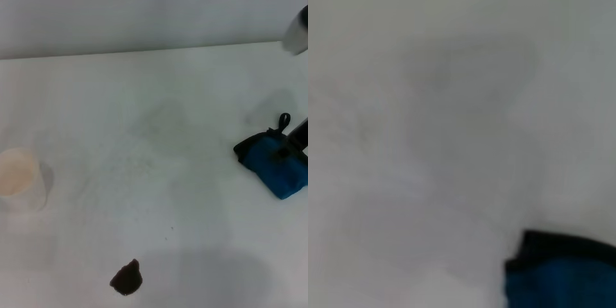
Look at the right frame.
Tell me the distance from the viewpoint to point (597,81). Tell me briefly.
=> The depth of point (597,81) is 284 mm.
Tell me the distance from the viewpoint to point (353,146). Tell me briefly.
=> The depth of point (353,146) is 289 mm.
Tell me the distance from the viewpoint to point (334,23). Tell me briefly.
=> The depth of point (334,23) is 327 mm.
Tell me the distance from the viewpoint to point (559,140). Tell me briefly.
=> The depth of point (559,140) is 271 mm.
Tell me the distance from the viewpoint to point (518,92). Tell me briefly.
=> The depth of point (518,92) is 286 mm.
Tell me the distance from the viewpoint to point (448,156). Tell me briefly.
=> The depth of point (448,156) is 277 mm.
